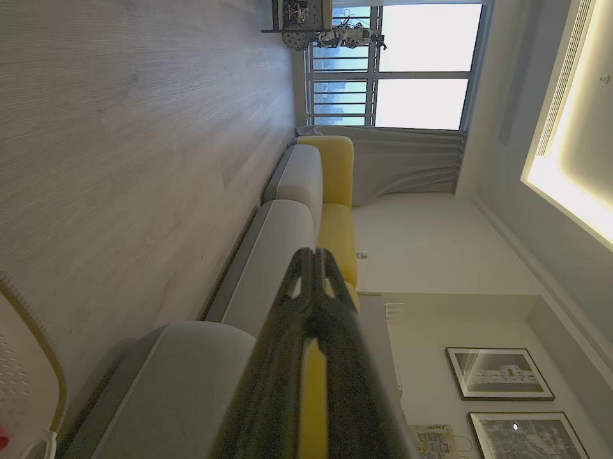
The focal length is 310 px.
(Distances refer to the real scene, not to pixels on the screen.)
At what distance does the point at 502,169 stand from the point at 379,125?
59.46 inches

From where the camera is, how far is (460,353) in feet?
7.711

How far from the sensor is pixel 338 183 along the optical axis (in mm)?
3114

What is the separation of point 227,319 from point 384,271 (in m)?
1.913

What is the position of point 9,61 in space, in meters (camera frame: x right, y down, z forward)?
(-0.459, -0.260, 0.469)

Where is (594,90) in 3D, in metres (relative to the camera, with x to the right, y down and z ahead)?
(2.482, -1.199, 2.449)

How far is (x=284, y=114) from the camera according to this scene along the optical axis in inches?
113.40

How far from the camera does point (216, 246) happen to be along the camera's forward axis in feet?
4.332

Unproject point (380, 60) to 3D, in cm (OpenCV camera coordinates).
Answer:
(85.0, -194.5, 346.6)

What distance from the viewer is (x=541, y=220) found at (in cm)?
281.1

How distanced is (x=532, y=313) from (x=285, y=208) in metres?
2.267

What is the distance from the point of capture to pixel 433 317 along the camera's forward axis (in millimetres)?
2602

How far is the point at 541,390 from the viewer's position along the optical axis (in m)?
2.067

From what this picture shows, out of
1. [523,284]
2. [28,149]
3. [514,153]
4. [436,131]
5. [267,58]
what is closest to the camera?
[28,149]

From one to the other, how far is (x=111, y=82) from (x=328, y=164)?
97.10 inches

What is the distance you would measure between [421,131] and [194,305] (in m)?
3.410

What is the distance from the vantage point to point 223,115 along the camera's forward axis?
4.515ft

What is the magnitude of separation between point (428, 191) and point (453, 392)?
8.041ft

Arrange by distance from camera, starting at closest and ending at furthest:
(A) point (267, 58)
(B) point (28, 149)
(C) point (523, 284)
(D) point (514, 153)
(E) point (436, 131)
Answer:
(B) point (28, 149), (A) point (267, 58), (C) point (523, 284), (D) point (514, 153), (E) point (436, 131)

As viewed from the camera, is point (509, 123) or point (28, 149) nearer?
point (28, 149)

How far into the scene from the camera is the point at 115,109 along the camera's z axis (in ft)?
2.339

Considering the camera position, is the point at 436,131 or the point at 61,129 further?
the point at 436,131

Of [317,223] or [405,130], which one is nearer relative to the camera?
[317,223]
